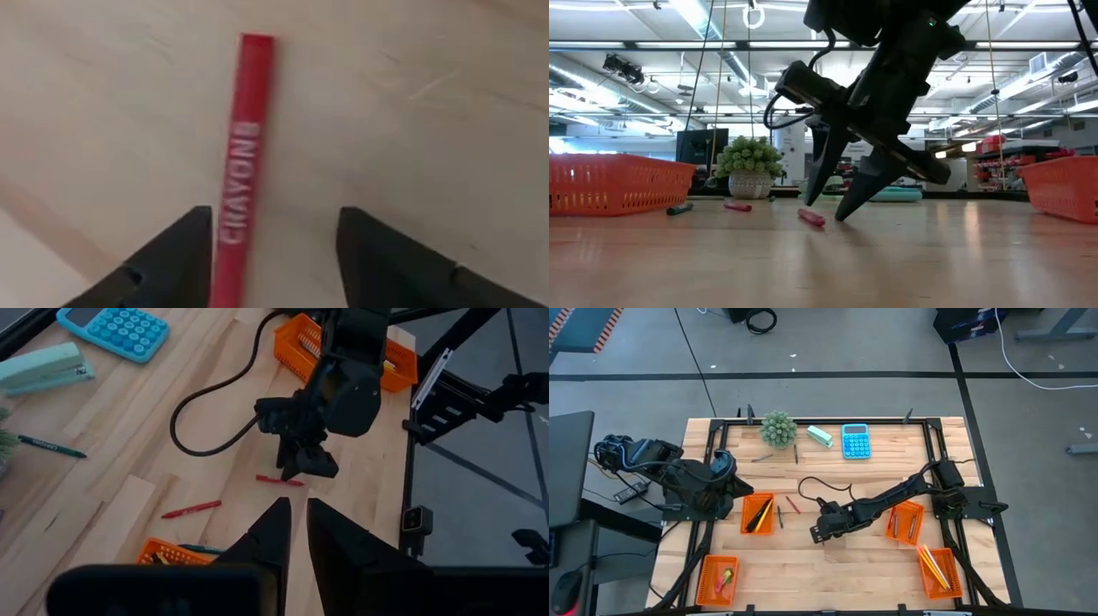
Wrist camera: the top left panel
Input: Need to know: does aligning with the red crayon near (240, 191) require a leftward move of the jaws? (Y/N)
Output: Y
